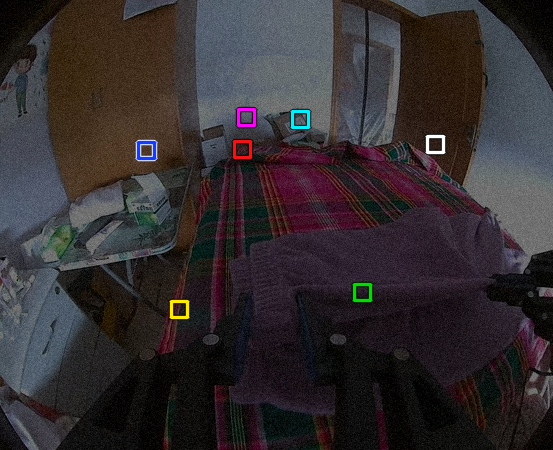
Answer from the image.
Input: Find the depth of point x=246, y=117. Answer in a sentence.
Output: From the viewpoint of this photo, point x=246, y=117 is 127.6 centimetres away.
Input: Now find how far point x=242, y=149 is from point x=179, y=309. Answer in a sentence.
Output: Point x=242, y=149 lies at a distance from point x=179, y=309 of about 54.5 centimetres.
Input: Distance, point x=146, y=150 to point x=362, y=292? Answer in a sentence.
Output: The Euclidean distance from point x=146, y=150 to point x=362, y=292 measures 103.2 centimetres.
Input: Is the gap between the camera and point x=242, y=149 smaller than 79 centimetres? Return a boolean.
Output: True
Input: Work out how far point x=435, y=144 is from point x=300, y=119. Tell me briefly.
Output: Straight-line distance, point x=435, y=144 to point x=300, y=119: 108.1 centimetres.
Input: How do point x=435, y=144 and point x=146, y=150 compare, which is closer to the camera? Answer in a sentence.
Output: In the depth comparison of point x=435, y=144 and point x=146, y=150, the closer one is point x=146, y=150.
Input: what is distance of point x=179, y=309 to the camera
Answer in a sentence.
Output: Seen from the camera, point x=179, y=309 lies at a depth of 19.8 centimetres.
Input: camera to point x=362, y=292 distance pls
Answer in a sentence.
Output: The depth of point x=362, y=292 is 13.3 centimetres.
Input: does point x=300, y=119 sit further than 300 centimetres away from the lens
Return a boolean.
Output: False
